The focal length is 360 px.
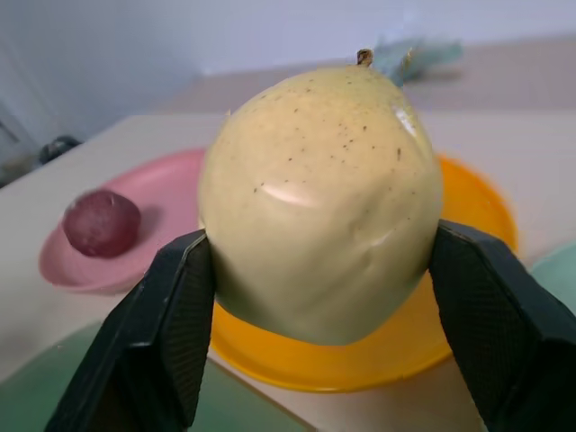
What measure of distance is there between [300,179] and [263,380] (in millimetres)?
127

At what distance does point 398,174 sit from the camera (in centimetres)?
7.8

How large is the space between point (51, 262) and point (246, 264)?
0.297m

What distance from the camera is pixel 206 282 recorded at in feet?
0.272

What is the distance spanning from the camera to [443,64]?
42.4 cm

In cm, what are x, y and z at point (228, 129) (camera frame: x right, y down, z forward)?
(-1.5, -2.3, 9.4)

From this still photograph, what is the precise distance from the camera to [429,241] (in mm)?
87

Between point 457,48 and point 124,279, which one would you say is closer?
point 124,279

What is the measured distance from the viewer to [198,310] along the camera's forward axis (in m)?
0.075

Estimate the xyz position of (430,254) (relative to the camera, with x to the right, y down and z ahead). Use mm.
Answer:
(38, 10, 91)

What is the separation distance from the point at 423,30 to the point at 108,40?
2.439ft

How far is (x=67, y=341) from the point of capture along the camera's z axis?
0.807ft

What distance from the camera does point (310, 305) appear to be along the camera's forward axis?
0.267ft

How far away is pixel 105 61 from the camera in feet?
2.949

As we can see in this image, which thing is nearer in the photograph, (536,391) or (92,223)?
(536,391)

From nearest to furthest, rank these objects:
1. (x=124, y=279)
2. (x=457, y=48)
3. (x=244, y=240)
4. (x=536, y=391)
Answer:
(x=536, y=391) → (x=244, y=240) → (x=124, y=279) → (x=457, y=48)

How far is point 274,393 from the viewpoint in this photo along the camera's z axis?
0.572 ft

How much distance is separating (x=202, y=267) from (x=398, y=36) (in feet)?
1.684

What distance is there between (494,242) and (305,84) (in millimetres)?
58

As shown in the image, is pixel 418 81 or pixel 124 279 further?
pixel 418 81

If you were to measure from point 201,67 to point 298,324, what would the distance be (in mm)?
786

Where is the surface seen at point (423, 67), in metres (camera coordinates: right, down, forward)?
(0.165, -0.178, 0.416)

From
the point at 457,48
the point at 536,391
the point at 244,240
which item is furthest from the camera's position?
the point at 457,48
